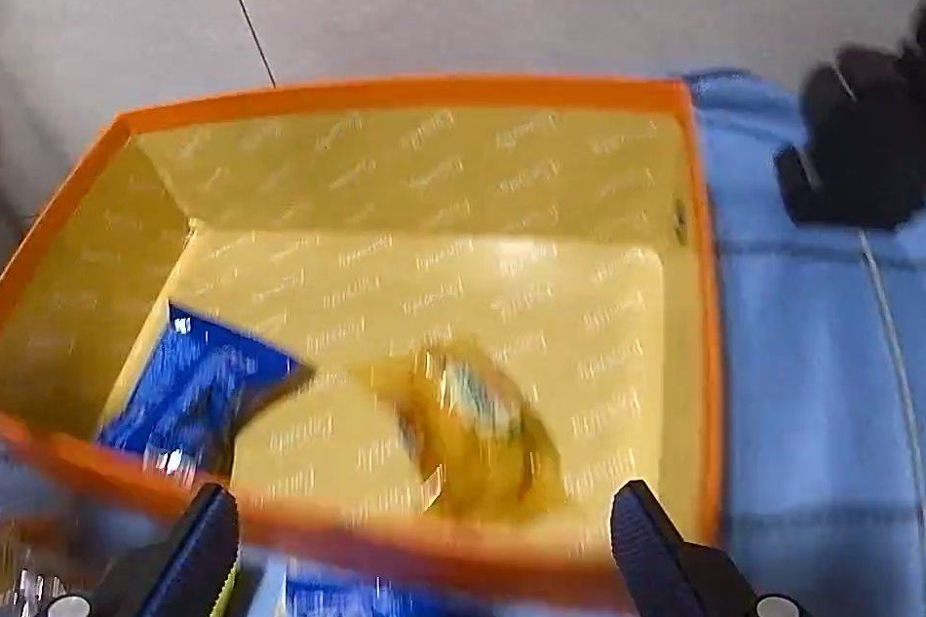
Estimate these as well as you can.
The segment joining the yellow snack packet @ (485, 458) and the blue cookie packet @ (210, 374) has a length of 6.0 in.
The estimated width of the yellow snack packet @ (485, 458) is 2.3 in.
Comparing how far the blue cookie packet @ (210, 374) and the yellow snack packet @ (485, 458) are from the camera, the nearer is the yellow snack packet.
